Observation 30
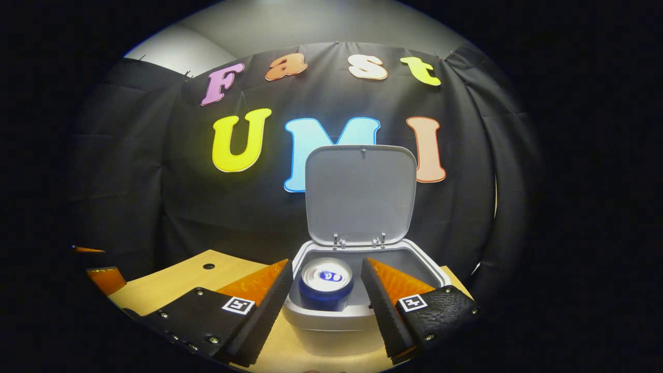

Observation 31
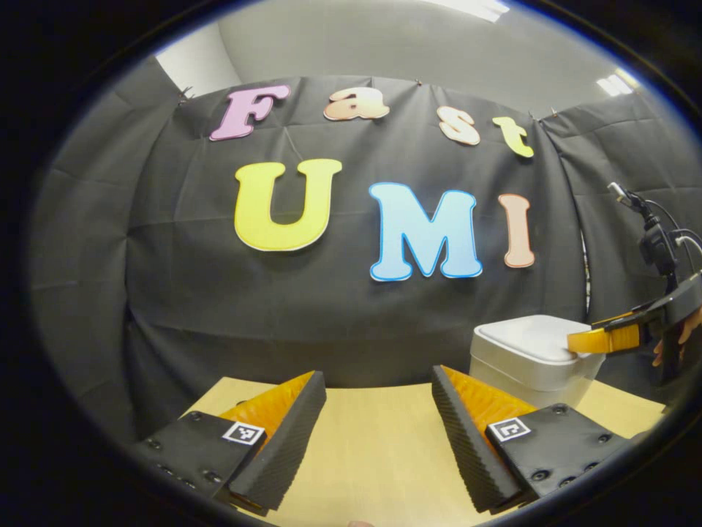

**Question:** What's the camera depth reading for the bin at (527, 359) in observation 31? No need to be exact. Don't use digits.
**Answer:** Nine inches.

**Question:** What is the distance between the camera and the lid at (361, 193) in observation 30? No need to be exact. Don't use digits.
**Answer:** Eleven inches.

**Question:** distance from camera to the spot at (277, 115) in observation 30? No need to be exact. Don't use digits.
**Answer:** Twenty-two inches.

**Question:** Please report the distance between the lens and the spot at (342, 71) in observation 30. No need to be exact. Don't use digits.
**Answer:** Twenty-one inches.

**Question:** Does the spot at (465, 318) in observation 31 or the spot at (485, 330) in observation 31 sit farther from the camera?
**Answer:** The spot at (465, 318) in observation 31.

